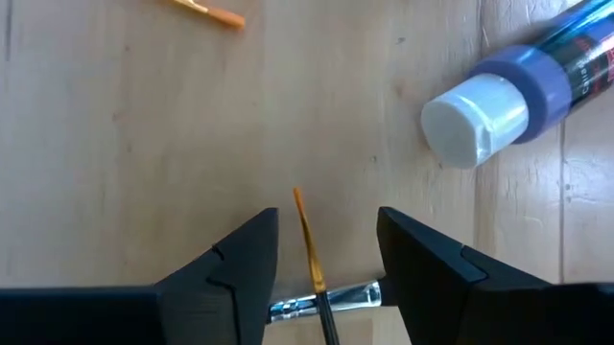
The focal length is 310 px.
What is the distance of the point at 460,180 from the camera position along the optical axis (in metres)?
0.126

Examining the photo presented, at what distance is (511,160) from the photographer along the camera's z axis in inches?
5.17

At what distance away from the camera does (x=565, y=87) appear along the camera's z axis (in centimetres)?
9.7

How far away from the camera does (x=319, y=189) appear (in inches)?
4.52

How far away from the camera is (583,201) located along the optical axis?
0.139 meters

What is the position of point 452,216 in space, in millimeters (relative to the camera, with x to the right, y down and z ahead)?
(59, 19, 125)

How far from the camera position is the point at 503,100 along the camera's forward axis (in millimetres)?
97

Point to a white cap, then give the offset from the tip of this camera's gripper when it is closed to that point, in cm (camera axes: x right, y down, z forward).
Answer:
[499,96], offset (5.1, -4.2, -1.1)

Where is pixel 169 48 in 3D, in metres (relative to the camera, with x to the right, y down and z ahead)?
(-0.046, -0.041, 0.105)

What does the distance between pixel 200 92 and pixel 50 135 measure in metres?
0.048

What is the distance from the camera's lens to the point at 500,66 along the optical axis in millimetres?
102

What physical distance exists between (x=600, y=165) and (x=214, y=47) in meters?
0.174

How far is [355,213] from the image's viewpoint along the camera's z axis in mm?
117

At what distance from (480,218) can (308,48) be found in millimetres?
97

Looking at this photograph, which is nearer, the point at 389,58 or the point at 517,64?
the point at 517,64

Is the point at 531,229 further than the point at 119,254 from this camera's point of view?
Yes

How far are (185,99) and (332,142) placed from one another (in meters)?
0.053
